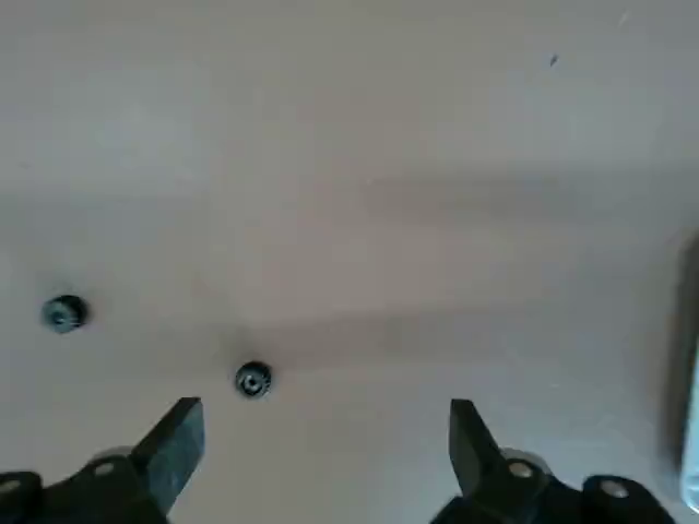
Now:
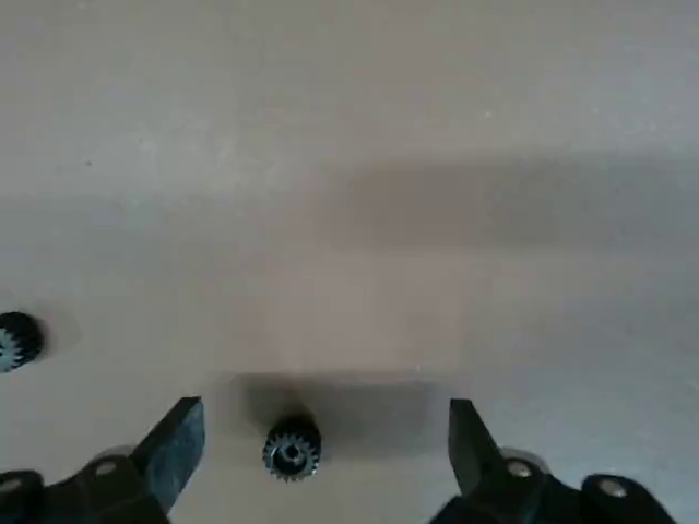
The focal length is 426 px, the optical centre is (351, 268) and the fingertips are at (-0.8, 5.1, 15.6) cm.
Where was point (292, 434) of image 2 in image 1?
[253, 369]
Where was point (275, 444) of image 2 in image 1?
[242, 376]
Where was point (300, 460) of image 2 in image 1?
[258, 387]
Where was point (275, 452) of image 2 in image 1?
[241, 382]
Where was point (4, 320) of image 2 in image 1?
[64, 299]
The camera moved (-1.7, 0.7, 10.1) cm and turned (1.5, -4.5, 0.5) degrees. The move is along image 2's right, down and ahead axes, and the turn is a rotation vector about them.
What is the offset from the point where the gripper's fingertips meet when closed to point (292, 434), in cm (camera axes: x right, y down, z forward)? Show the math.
In image 1: (253, 369)
Lens distortion: small
With the camera's turn undone = (253, 369) rotated by (-1.5, 4.5, -0.5) degrees = (288, 380)
Shift in y = 380 - 434 = -54 px
Pixels from centre = 380 - 268 = 112 px
Depth = (focal length · move down - pixels from centre · move ahead) / shift = (426 · 0.7 - 112 · 10.1) / (-54) = (298.2 - 1131.2) / (-54) = -833 / (-54) = 15.4 cm
Right of the camera = (x - centre x) · depth / focal length = (292 - 351) · 15.4 / 426 = -2.1 cm
Down from the camera = (y - centre y) · depth / focal length = (434 - 268) · 15.4 / 426 = 6.0 cm
From the fingertips = (right, down, depth) - fingertips = (-2.1, 6.0, 15.4) - (-0.8, 5.1, 15.6) = (-1.3, 0.9, -0.2) cm
Is that point where the fingertips would close? yes
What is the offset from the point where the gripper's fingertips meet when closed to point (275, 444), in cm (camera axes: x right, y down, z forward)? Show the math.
In image 1: (242, 376)
Lens distortion: small
With the camera's turn undone = (242, 376) rotated by (-1.5, 4.5, -0.5) degrees = (277, 387)
Shift in y = 387 - 444 = -57 px
Pixels from centre = 387 - 268 = 119 px
Depth = (focal length · move down - pixels from centre · move ahead) / shift = (426 · 0.7 - 119 · 10.1) / (-57) = (298.2 - 1201.9) / (-57) = -903.7 / (-57) = 15.9 cm
Right of the camera = (x - centre x) · depth / focal length = (275 - 351) · 15.9 / 426 = -2.8 cm
Down from the camera = (y - centre y) · depth / focal length = (444 - 268) · 15.9 / 426 = 6.6 cm
From the fingertips = (right, down, depth) - fingertips = (-2.8, 6.6, 15.9) - (-0.8, 5.1, 15.6) = (-2.0, 1.5, 0.3) cm
Is that point where the fingertips would close? maybe
